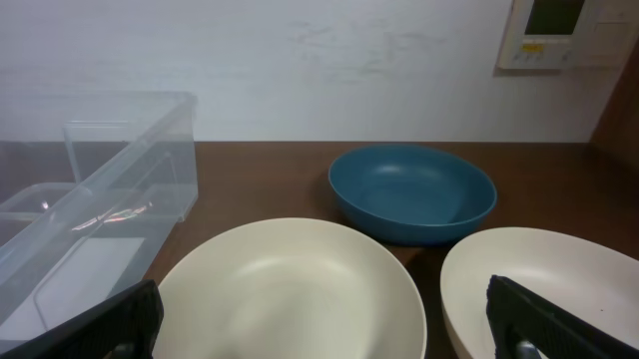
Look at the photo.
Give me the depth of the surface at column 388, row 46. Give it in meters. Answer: From the lens, the surface at column 388, row 46 is about 0.546 meters away.
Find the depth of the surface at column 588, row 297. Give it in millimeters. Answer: The surface at column 588, row 297 is at a depth of 298 millimeters.
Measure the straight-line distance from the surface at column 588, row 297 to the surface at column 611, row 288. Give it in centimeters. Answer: The surface at column 611, row 288 lies at a distance from the surface at column 588, row 297 of about 1.9 centimeters.
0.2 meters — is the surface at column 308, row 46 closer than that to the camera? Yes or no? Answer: no
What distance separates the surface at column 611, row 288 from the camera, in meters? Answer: Seen from the camera, the surface at column 611, row 288 lies at a depth of 0.289 meters.
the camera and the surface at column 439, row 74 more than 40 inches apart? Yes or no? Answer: no
